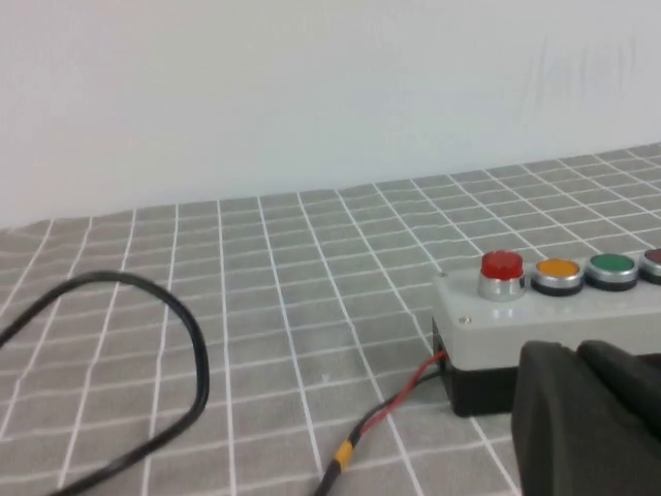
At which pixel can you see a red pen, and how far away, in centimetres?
I can't tell, because I don't see any red pen.
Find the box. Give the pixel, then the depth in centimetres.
[536, 327], 36 cm
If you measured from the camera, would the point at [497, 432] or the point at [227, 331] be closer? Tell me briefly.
The closer one is the point at [497, 432].
